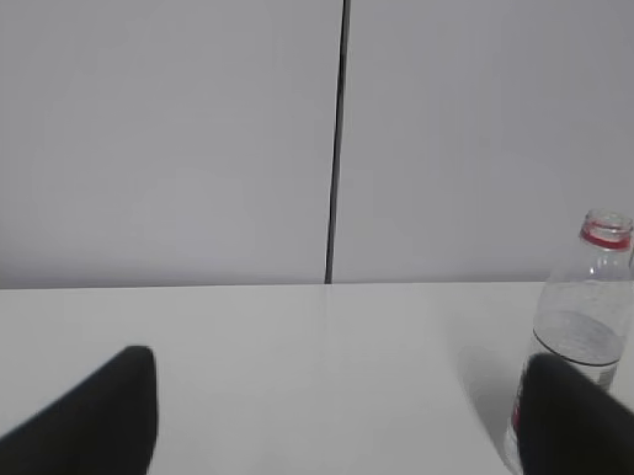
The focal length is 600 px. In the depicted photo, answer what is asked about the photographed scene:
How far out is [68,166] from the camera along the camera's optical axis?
63.6 cm

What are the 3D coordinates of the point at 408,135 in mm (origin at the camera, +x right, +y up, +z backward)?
(99, 110, -649)

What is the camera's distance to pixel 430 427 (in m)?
0.513

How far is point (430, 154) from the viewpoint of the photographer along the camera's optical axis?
2.172ft

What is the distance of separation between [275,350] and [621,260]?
12.97 inches

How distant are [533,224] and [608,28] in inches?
9.05

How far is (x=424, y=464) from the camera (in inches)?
18.77

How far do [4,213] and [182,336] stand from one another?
23.7cm

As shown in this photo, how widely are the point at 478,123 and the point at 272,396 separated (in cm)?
35.8

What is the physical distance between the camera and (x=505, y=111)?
0.648 metres

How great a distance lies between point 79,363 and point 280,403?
0.628 feet

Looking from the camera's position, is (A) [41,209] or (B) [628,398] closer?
(B) [628,398]

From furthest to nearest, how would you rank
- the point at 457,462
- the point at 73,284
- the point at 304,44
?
the point at 73,284, the point at 304,44, the point at 457,462

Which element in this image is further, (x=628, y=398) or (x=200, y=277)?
(x=200, y=277)

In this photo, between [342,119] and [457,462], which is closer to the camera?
[457,462]

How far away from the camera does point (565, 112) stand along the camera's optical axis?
65.8cm

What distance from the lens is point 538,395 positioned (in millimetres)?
110

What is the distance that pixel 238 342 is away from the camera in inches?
23.97

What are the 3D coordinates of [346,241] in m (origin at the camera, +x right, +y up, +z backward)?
(0.034, -0.005, -0.702)

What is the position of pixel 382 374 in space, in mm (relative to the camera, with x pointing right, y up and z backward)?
(62, -129, -573)

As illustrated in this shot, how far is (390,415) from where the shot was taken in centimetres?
52.5

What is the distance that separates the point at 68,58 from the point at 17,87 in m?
0.059

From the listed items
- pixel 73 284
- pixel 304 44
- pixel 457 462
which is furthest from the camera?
pixel 73 284
